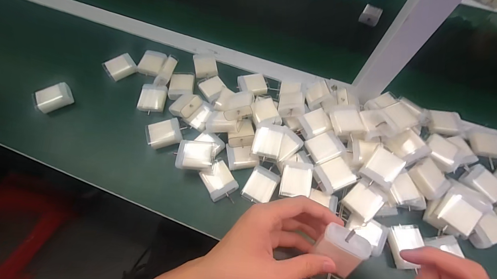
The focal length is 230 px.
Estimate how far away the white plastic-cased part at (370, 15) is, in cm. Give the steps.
Edges: (374, 6), (366, 24)
True size ≈ 4.7 cm
Size in the image = √((374 − 366)² + (24 − 6)²) = 20 px
Distance from the camera = focal length × true size / size in the image = 230 × 4.7 / 20 = 54.0 cm
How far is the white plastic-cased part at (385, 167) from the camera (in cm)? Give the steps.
Edges: (369, 159), (396, 177)
True size ≈ 4.5 cm
Size in the image = √((396 − 369)² + (177 − 159)²) = 32 px
Distance from the camera = focal length × true size / size in the image = 230 × 4.5 / 32 = 32.3 cm
